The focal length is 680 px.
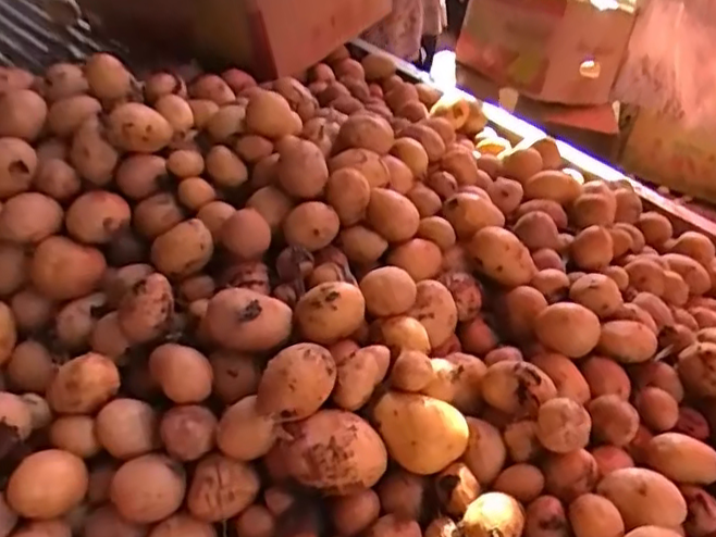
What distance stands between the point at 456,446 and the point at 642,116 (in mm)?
1959

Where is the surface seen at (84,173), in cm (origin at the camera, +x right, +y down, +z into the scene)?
(-23.8, -8.3, 59.4)

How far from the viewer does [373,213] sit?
0.592m

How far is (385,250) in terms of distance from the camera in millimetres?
587

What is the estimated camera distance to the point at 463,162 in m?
0.700

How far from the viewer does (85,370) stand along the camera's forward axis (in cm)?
47.6

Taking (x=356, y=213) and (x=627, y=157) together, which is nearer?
(x=356, y=213)

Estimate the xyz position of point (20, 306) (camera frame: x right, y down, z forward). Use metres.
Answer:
(-0.281, 0.031, 0.567)

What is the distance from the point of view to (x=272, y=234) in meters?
0.556

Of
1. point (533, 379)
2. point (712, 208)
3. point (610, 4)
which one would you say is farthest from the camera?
point (712, 208)

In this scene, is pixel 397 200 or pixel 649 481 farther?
pixel 397 200

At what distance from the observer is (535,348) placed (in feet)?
1.835

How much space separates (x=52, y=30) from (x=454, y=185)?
96.7 centimetres

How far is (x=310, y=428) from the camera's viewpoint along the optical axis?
440mm

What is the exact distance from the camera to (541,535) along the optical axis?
42.8 cm

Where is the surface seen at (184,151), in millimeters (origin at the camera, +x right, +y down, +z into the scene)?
(-156, -105, 613)

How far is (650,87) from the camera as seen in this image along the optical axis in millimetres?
1860

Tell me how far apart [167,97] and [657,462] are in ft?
1.718

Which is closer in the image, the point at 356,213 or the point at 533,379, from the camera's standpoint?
the point at 533,379

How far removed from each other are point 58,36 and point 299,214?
926 millimetres

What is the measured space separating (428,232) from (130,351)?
265mm

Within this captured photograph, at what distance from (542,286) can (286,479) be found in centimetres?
28.1

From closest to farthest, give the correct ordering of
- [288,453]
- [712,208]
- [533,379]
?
[288,453], [533,379], [712,208]
